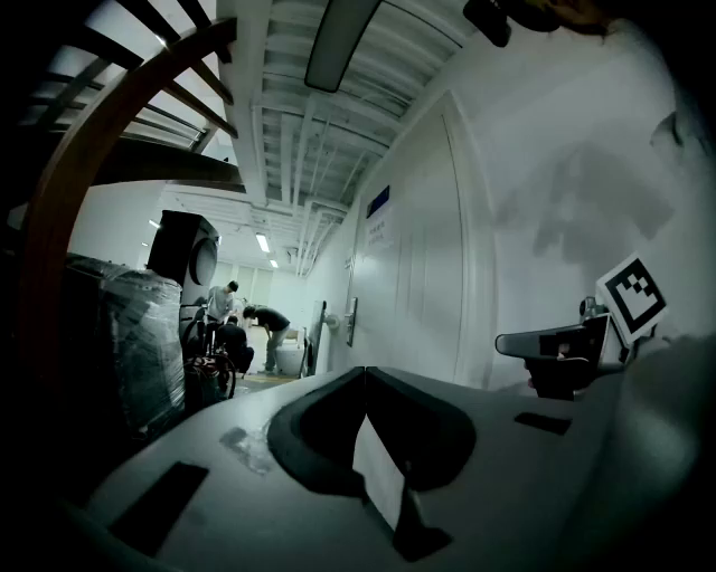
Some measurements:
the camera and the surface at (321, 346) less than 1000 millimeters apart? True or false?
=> False.
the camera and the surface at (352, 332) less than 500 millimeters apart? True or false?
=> False.
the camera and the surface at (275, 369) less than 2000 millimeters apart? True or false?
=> False.
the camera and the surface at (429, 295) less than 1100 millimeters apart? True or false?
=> True.
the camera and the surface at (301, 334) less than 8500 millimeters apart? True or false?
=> True.
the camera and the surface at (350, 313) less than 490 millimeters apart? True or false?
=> False.
